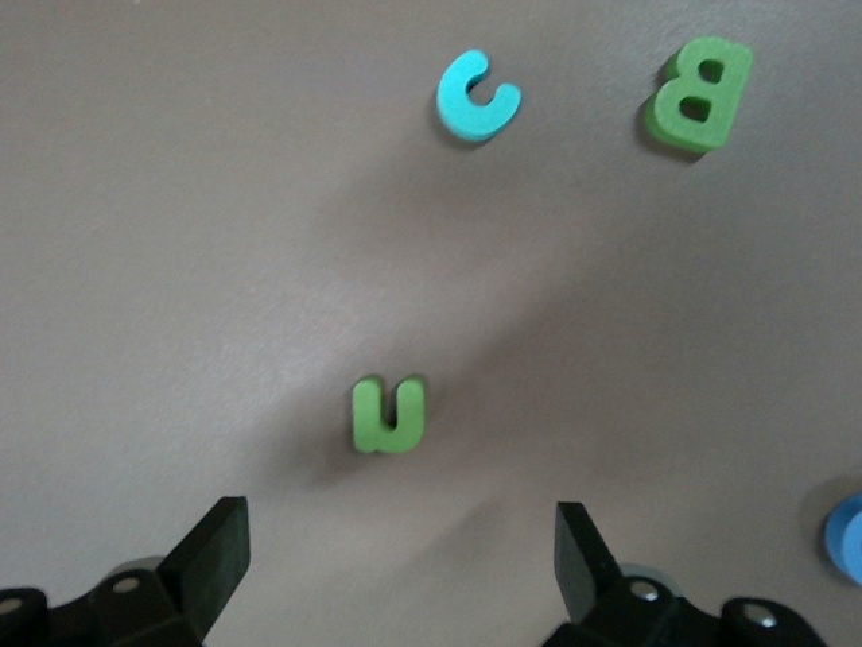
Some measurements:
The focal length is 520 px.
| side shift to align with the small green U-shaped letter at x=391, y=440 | Left 4 mm. |
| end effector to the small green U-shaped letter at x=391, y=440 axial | 11 mm. |
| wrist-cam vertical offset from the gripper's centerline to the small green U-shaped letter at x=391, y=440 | Up 25 mm. |
